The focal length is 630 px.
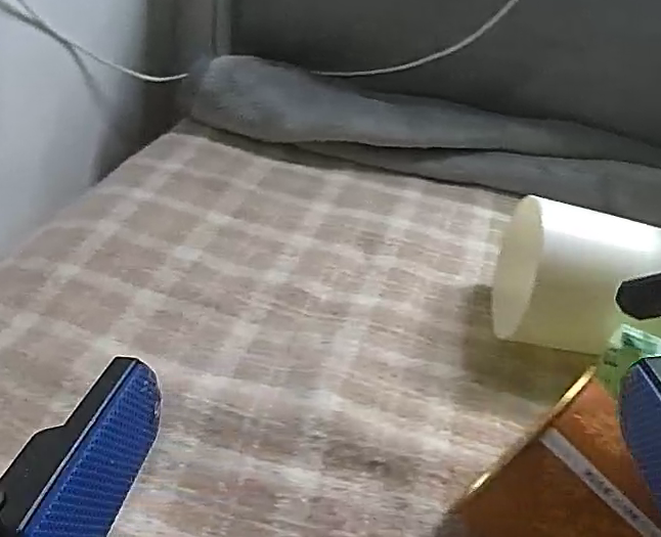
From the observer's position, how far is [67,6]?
1.128 ft

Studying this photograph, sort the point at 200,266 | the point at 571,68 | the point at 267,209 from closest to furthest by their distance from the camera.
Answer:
the point at 200,266
the point at 267,209
the point at 571,68

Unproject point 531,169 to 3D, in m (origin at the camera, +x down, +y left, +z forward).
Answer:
(-0.068, -0.139, 0.418)

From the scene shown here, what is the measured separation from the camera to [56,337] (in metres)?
0.270

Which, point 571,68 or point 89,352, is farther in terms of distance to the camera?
point 571,68

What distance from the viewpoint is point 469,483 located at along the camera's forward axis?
241mm

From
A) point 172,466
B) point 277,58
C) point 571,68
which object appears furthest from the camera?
point 277,58

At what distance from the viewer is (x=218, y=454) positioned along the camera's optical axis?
0.778 ft

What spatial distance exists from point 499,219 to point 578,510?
25.7 cm

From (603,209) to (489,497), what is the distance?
29.8 cm

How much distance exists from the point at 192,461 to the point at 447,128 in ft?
0.953

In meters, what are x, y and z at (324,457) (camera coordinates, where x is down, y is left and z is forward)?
(0.075, 0.003, 0.243)

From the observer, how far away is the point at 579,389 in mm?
188

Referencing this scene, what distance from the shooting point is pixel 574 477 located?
17.5 cm

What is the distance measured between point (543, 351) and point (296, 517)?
159mm

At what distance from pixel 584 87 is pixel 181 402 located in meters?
0.344

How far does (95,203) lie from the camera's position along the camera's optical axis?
1.161 ft

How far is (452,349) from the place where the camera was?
0.304 meters

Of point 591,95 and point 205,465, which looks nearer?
point 205,465

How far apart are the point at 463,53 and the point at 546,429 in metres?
0.318

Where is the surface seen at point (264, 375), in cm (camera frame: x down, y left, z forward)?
(4.7, 2.9, 27.3)

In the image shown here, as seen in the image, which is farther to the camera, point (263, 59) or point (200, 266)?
point (263, 59)

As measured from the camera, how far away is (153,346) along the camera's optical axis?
27.7 cm
